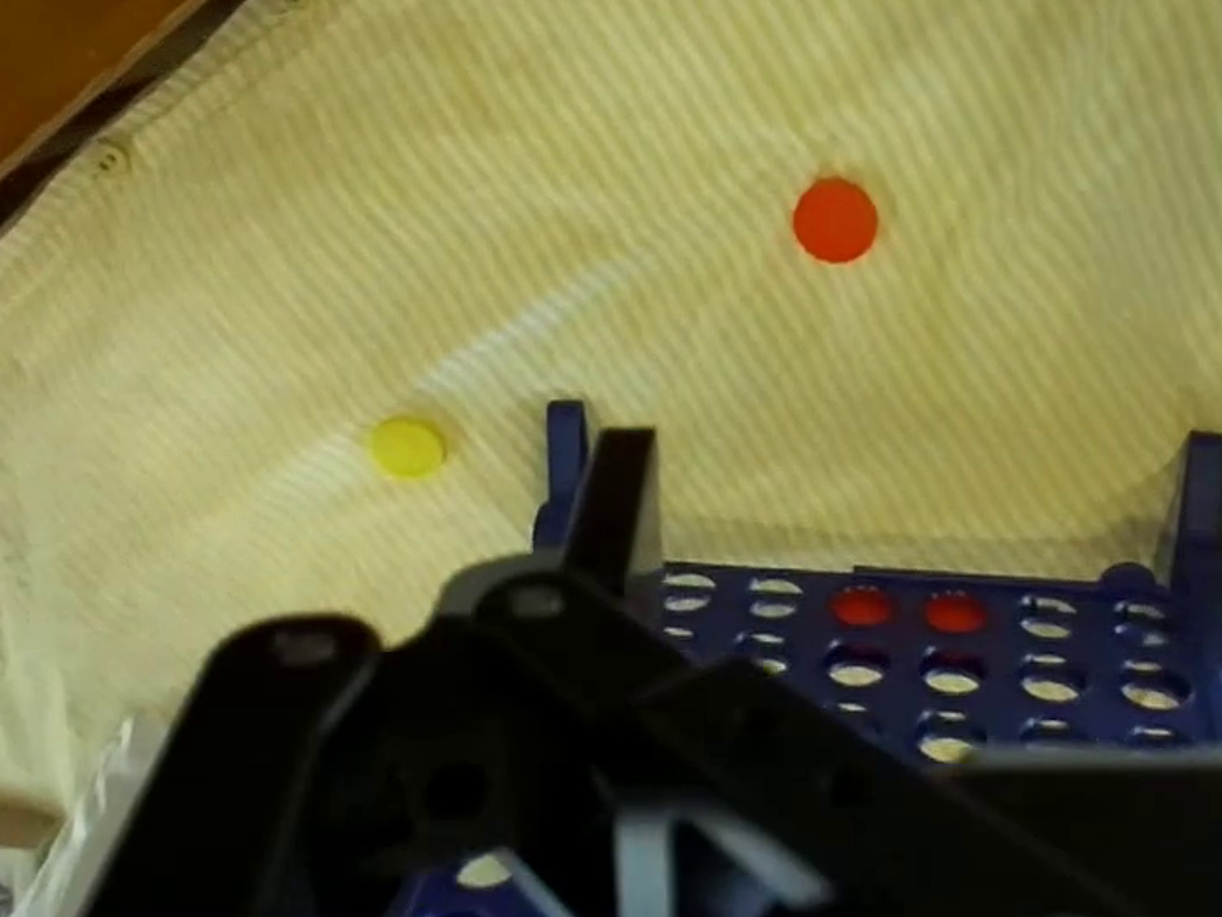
breadth of the chip: 1.3 in
the chip depth from viewpoint: 19.2 in
